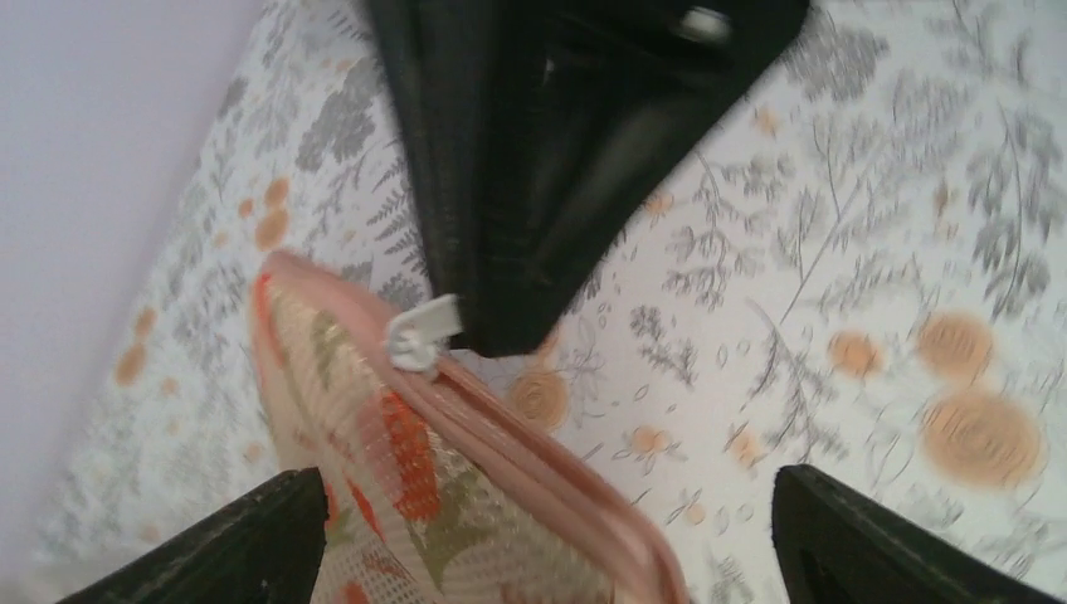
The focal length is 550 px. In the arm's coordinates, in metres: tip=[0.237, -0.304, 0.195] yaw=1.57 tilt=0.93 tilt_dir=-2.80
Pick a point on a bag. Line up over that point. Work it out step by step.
Bag: pixel (476, 519)
Going straight down, the gripper lands at: (546, 497)
Offset right in the image ≈ -0.009 m
Offset up in the image ≈ -0.004 m
Image right, in the arm's axes = (cos(yaw), sin(yaw)) = (cos(1.57), sin(1.57)) = (0.001, 1.000)
Image up, in the arm's axes = (-sin(yaw), cos(yaw)) = (-1.000, 0.001)
Move = offset right × image right + offset up × image up = -0.009 × (0.001, 1.000) + (-0.004) × (-1.000, 0.001) = (0.004, -0.009) m
Goal = tip + move = (0.237, -0.304) + (0.004, -0.009) = (0.241, -0.313) m
Length of the move = √(0.004² + (-0.009)²) = 0.010 m
Already lined up (within 0.02 m)? 0.010 < 0.02, so yes
